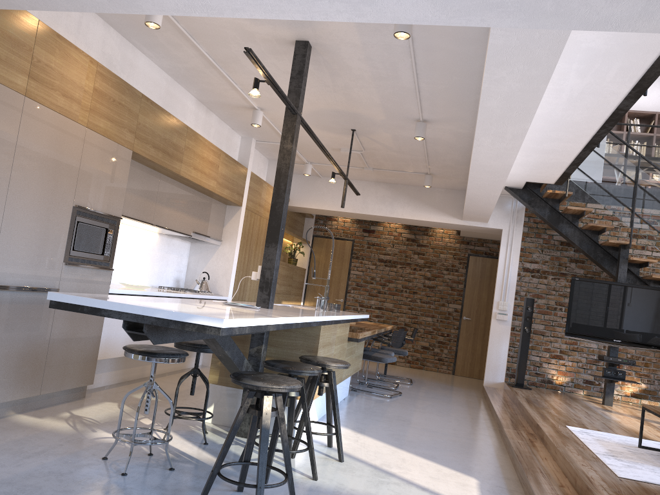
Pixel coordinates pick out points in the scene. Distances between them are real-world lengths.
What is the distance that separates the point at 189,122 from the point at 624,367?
21.1 ft

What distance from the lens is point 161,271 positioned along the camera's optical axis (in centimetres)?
652

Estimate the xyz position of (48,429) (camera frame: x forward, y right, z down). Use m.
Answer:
(3.53, -1.74, 1.07)

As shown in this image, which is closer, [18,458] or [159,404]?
[18,458]

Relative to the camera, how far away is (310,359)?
3762 mm

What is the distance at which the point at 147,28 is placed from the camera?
4.32 meters

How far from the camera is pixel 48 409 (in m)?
3.98

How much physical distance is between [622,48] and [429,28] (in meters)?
1.22

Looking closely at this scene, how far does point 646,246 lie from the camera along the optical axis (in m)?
7.85

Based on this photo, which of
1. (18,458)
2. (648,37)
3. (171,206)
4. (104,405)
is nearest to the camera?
(18,458)

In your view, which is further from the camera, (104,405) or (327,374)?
(104,405)

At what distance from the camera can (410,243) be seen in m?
10.3

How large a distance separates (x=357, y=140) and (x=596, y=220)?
3.83 metres

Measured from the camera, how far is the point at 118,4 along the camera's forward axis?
2636 millimetres

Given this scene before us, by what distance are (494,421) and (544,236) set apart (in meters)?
3.25

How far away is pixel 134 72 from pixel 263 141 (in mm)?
2587

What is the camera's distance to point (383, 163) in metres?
7.47

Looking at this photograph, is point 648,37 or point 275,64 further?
point 275,64

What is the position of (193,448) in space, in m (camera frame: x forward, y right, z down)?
(3.55, -0.85, 1.20)

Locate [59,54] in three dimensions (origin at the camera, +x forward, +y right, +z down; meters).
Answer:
(3.68, -1.74, -1.30)

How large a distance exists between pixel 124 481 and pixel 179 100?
379 cm

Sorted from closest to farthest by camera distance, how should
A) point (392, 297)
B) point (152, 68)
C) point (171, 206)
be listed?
1. point (152, 68)
2. point (171, 206)
3. point (392, 297)

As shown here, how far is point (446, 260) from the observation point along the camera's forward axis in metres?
10.1
